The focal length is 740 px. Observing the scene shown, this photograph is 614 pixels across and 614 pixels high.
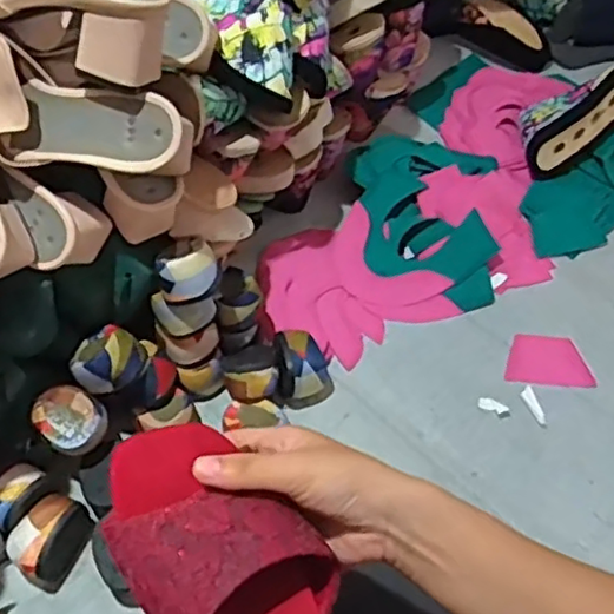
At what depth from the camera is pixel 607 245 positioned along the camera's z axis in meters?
0.81

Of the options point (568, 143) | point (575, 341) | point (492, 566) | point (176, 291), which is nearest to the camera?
point (492, 566)

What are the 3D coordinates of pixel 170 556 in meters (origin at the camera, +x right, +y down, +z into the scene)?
(-0.068, 0.124, 0.376)

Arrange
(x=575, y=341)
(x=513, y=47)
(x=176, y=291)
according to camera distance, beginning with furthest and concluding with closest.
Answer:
(x=513, y=47) → (x=575, y=341) → (x=176, y=291)

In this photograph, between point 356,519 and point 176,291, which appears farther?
point 176,291

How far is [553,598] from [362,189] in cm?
52.0

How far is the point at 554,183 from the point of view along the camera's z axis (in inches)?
33.13

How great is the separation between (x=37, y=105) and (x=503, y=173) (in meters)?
0.53

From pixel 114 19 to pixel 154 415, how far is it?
1.095ft

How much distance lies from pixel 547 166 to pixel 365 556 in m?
0.57

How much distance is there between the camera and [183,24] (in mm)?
570

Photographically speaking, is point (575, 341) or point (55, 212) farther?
point (575, 341)

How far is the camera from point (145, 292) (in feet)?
2.09

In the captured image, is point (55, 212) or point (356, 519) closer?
point (356, 519)

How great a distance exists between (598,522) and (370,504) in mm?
324

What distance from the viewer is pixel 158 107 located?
517mm

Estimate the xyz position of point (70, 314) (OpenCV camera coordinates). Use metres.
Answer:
(-0.202, 0.006, 0.629)

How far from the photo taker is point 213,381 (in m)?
0.69

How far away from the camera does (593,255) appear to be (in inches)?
31.49

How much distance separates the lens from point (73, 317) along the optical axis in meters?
0.63

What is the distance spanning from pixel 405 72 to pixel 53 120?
47.3 centimetres

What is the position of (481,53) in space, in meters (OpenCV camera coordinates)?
(0.240, -0.350, 1.012)

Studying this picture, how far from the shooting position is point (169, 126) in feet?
1.69
